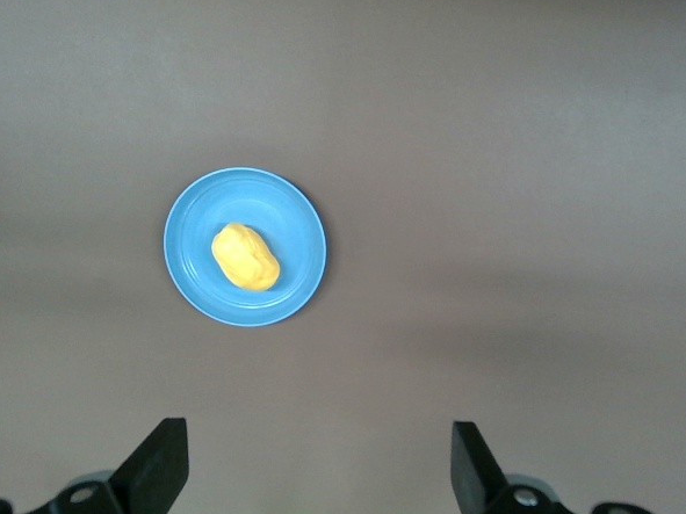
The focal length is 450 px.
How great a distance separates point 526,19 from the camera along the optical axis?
0.512 metres

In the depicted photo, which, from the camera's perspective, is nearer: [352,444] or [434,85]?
[434,85]

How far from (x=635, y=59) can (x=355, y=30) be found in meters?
0.329

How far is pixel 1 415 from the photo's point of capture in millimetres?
628

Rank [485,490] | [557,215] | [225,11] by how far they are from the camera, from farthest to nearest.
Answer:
[557,215]
[225,11]
[485,490]

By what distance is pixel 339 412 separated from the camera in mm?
612

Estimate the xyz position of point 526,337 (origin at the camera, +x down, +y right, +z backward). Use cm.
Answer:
(10.6, 24.2, -58.3)

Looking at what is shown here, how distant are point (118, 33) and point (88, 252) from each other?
0.267 meters

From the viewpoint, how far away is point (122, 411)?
24.50 inches

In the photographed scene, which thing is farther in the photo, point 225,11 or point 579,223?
point 579,223

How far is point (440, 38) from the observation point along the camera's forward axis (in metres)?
0.519

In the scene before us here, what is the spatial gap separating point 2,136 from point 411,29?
19.91 inches

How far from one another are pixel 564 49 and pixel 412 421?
1.658 ft

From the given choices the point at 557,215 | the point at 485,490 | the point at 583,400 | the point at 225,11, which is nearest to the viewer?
the point at 485,490

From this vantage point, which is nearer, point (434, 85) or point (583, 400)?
point (434, 85)

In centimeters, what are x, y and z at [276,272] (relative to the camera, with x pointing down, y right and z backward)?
(1.9, -8.0, -54.8)

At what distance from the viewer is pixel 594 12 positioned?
0.509m

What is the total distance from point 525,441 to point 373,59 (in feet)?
1.771

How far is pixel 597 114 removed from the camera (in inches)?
20.87

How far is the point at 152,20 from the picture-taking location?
1.715 feet

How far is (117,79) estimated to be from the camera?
53.6cm

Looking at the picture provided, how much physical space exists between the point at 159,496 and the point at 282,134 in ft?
1.543

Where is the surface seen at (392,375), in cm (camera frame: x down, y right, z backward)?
(15.9, 6.7, -59.9)
